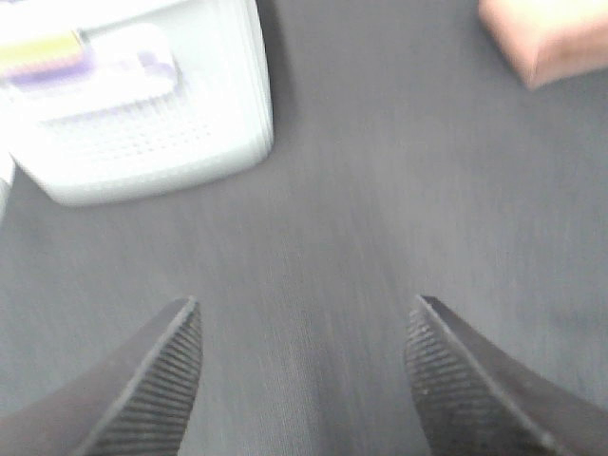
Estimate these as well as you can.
point 565,358 range from camera (cm):
33.8
point 104,225 vs point 468,316 nearer camera:
point 468,316
camera range to point 291,61 (cm):
55.2
lens-to-point 379,270 distance (cm):
39.2
